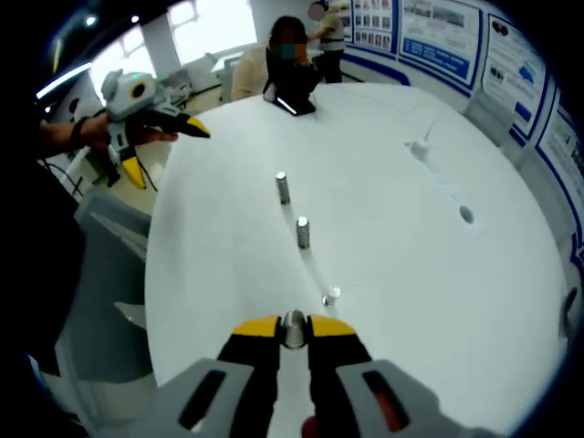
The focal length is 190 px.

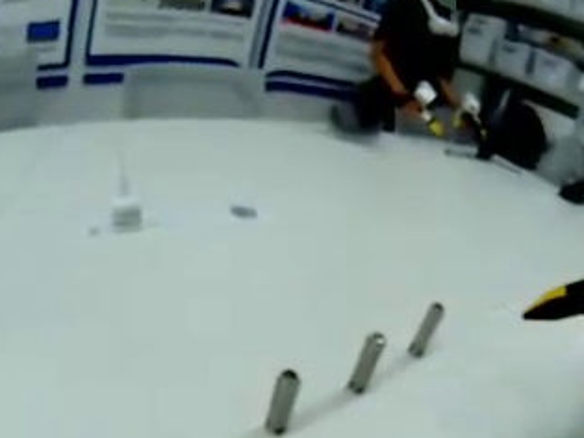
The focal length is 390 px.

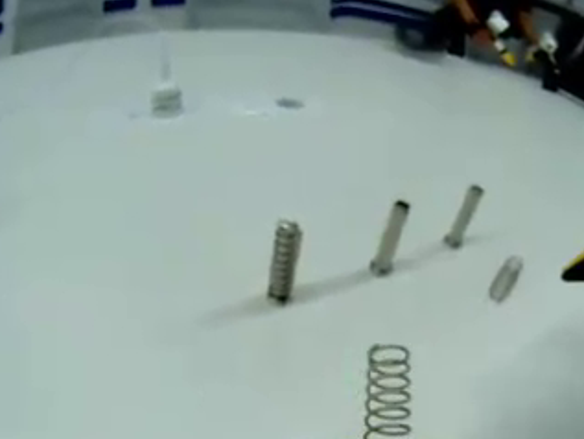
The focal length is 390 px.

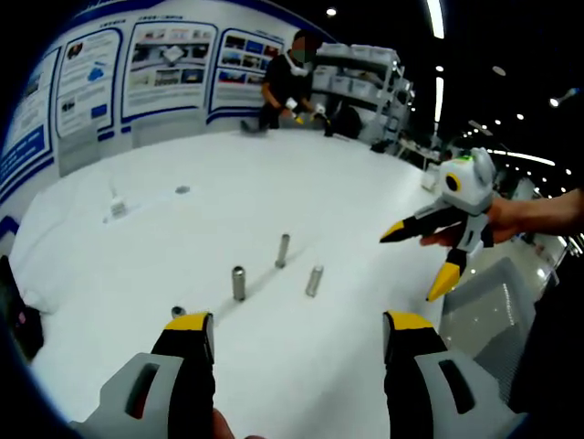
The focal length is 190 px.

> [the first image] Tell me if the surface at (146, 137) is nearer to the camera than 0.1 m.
no
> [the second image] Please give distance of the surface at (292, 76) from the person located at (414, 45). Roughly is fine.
around 1.12 m
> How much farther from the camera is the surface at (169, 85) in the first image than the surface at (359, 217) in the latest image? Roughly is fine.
2.09 m
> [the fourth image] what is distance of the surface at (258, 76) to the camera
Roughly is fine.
around 1.92 m
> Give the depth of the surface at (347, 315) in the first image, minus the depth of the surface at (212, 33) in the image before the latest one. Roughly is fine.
-0.70 m
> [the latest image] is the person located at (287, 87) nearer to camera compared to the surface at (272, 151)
no
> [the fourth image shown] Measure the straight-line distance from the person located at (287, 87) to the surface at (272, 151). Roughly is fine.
around 0.79 m
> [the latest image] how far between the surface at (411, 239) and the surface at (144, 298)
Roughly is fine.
around 0.55 m
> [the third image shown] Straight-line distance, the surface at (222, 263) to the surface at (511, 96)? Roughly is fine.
around 0.98 m
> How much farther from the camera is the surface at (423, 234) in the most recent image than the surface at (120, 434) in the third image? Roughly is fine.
0.09 m
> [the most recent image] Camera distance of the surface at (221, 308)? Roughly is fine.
around 0.21 m
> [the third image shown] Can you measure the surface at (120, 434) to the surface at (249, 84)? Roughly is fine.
around 0.53 m
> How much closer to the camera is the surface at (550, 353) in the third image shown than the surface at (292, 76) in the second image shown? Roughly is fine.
2.18 m
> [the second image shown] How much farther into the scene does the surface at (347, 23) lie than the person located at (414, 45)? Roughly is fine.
around 0.98 m
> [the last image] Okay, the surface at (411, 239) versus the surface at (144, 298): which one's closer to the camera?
the surface at (144, 298)
